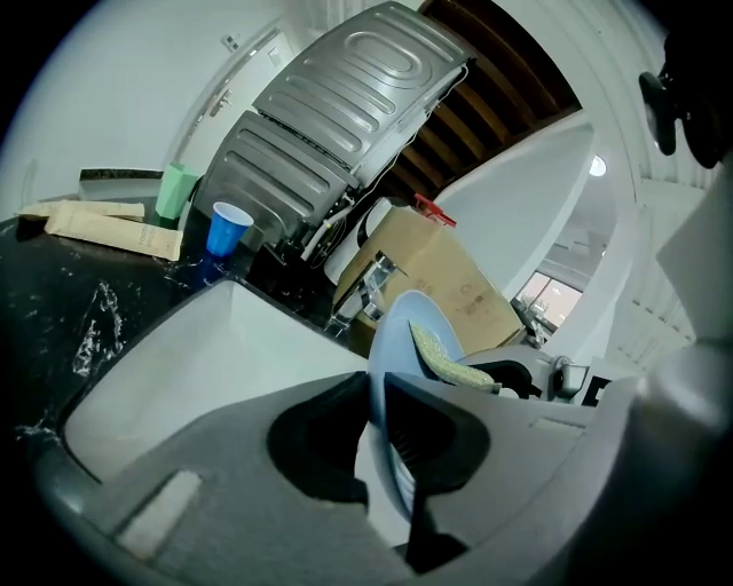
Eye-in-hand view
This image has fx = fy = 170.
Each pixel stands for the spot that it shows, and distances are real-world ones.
(1) Distance of the spot at pixel (283, 327) relative to the spot at pixel (346, 177)?
Solution: About 50.1 cm.
(2) Is the spot at pixel (498, 163) at less than 60 cm from the camera?
Solution: Nope.
(3) depth of the spot at pixel (409, 165)
Solution: About 172.3 cm.
(4) Range to the spot at pixel (306, 177)?
Solution: About 50.3 cm.
(5) Looking at this photo, what's the depth of the spot at pixel (283, 327)?
Solution: About 29.8 cm.
(6) Along the viewing direction, how far away is the spot at pixel (290, 362)?
Solution: About 31.6 cm.
(7) What's the camera depth reading for the spot at pixel (346, 177)?
Solution: About 51.8 cm.
(8) I want to know how far the spot at pixel (365, 239) is from the camera.
Solution: About 122.5 cm.
